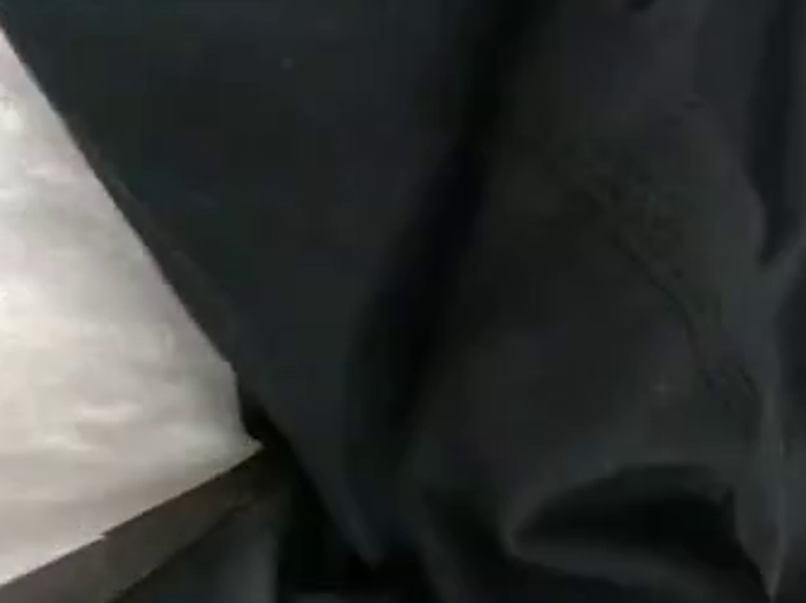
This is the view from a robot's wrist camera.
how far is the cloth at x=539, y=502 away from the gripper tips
around 0.006m
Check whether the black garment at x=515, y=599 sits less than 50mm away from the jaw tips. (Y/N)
Y
